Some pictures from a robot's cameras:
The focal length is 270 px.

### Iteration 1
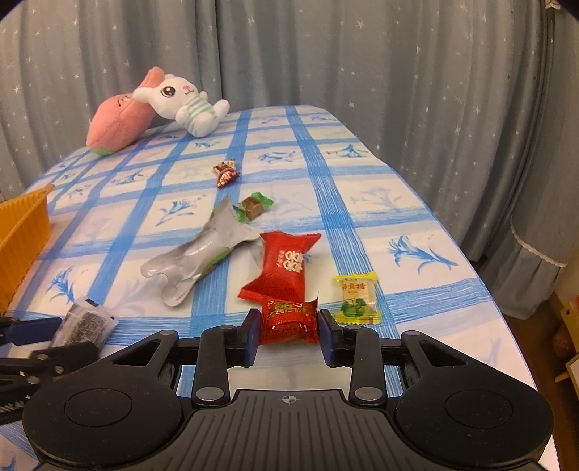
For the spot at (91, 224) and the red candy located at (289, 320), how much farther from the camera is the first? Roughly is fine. Something like 16 cm.

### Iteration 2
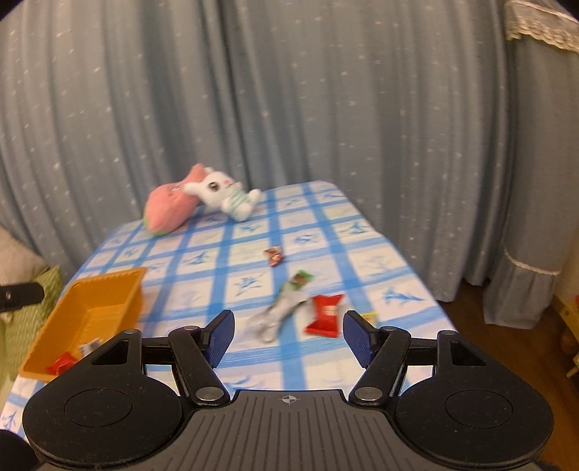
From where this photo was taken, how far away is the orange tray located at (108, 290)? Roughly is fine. About 46 cm from the camera.
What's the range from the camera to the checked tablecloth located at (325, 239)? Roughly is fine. Looks like 57 cm.
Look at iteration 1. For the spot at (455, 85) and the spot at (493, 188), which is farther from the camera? The spot at (493, 188) is further.
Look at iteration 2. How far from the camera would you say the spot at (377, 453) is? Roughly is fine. Roughly 4 cm from the viewpoint.

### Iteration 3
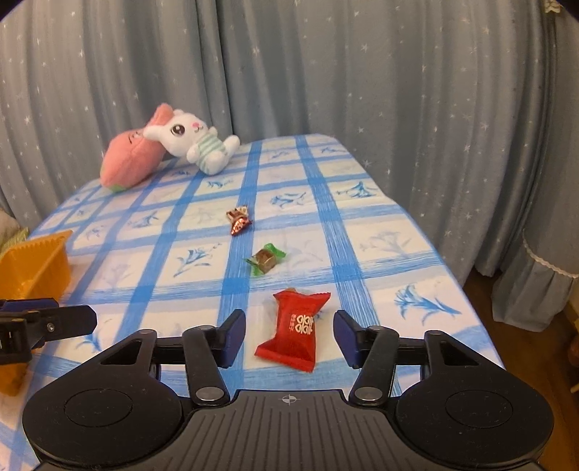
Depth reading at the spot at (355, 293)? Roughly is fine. Its depth is about 25 cm.
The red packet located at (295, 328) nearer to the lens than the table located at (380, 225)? yes
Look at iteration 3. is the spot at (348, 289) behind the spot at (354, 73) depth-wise no
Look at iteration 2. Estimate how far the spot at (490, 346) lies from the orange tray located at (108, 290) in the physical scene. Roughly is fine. About 150 cm apart.
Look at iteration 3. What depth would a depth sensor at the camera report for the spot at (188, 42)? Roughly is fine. Roughly 51 cm.
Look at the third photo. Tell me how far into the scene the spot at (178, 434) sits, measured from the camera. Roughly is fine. 4 cm or so.
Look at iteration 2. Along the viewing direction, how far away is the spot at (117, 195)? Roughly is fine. Estimated at 88 cm.
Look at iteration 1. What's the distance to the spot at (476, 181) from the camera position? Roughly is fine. Maybe 84 cm.
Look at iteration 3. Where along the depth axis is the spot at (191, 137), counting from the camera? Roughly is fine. Approximately 48 cm.
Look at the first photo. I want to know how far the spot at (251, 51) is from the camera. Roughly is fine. It's 56 cm away.
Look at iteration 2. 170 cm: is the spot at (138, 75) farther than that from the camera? no
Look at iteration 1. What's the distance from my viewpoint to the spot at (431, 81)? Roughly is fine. It's roughly 70 cm from the lens.
